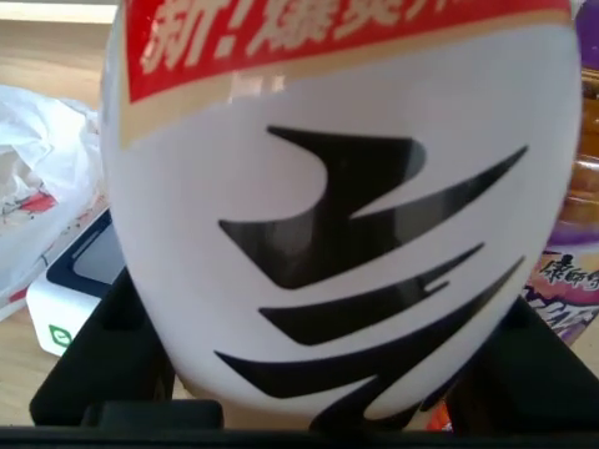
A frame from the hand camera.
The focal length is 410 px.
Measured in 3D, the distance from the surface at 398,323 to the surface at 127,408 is 4.3 centimeters.
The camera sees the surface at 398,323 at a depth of 6.1 centimeters.
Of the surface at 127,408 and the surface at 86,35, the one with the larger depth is the surface at 86,35.
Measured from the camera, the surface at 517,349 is 7.9 centimeters away.
